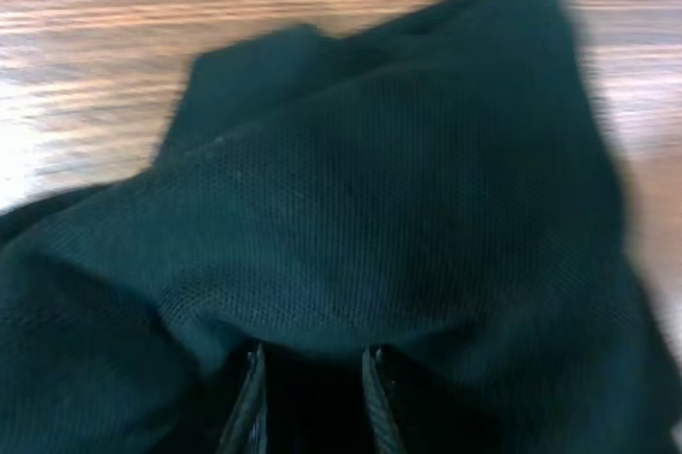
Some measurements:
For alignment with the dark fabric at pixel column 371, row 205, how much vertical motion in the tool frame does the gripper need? 24 mm up
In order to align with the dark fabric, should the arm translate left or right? Right
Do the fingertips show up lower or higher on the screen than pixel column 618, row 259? Lower
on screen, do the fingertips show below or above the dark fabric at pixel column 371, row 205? Below
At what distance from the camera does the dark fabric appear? ~106 mm
